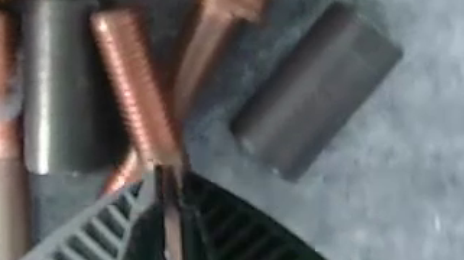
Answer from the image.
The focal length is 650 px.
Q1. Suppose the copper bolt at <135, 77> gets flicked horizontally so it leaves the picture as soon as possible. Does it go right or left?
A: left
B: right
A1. A

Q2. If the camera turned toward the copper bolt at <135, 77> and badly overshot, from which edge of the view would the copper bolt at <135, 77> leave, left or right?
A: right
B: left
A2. A

